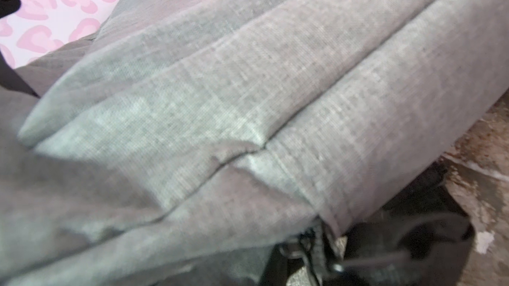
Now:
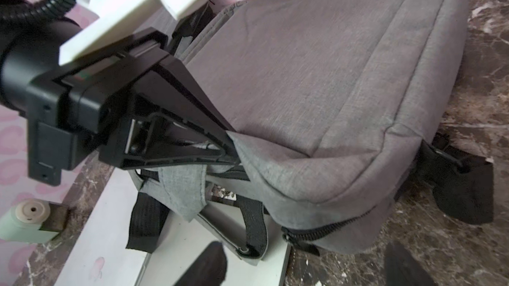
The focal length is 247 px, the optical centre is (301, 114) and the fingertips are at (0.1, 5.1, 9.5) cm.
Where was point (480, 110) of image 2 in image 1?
[505, 149]
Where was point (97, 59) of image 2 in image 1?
out of view
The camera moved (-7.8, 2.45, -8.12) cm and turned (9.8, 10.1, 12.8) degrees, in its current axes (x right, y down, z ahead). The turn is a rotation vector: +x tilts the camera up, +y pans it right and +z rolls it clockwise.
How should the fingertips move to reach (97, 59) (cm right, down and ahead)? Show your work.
Same point in image 1: out of view, so can't triangulate
Depth by eye ≈ 13.7 cm
Right of the camera ≈ -11.4 cm
Down from the camera ≈ -2.9 cm
Offset = (right, down, depth) − fingertips = (-11.4, -2.9, 13.7) − (0.1, 5.1, 9.5) = (-11.5, -8.0, 4.2) cm
Would closing now pinch that exact spot? no
